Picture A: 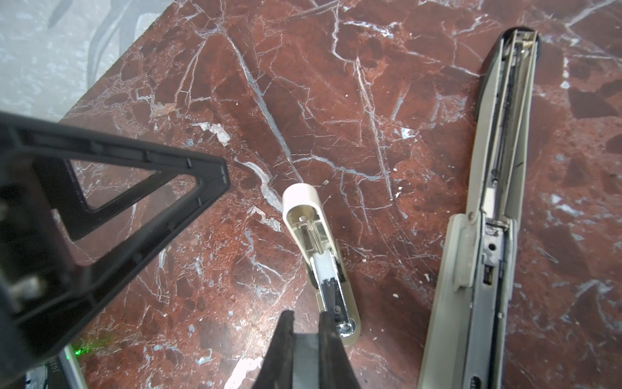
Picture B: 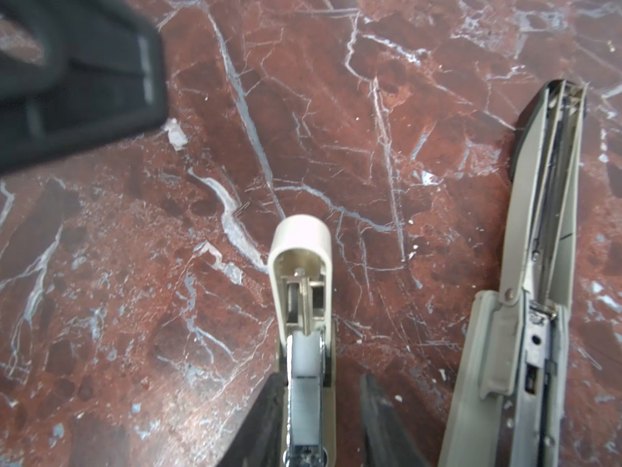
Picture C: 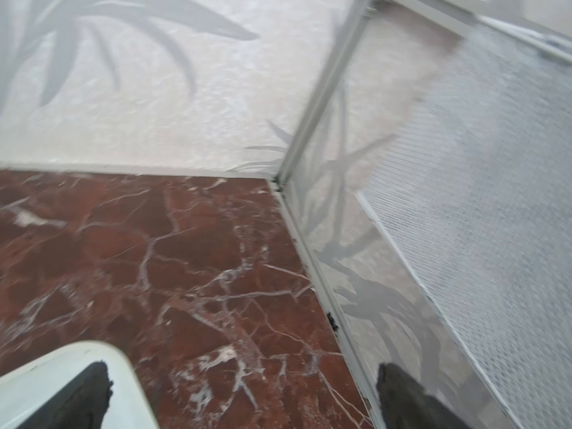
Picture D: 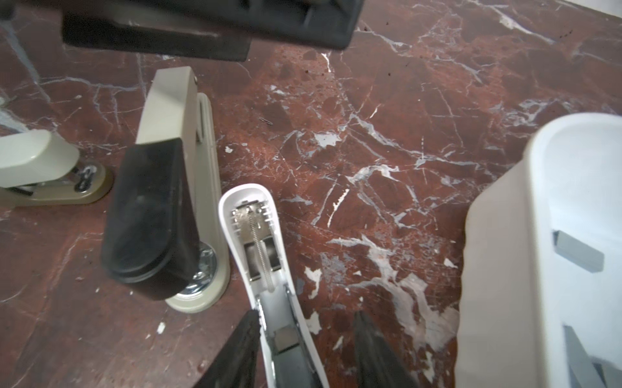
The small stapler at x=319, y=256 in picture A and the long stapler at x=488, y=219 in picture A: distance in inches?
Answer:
4.3 inches
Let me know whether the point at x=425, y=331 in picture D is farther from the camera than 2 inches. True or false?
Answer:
true
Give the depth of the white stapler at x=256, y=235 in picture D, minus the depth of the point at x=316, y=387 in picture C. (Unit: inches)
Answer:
-10.3 inches
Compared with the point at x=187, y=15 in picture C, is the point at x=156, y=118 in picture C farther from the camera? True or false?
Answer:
true
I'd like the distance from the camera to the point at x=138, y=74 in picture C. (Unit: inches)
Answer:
16.0 inches
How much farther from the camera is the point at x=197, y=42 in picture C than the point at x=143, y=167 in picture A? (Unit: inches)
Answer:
13.2 inches
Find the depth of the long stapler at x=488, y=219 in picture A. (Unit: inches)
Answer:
5.4 inches
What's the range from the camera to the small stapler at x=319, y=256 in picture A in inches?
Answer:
6.2 inches
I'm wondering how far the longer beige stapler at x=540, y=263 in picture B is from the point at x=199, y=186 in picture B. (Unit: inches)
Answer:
7.8 inches
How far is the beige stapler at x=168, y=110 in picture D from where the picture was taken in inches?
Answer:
5.1 inches
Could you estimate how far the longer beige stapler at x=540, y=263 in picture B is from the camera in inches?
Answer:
4.9 inches
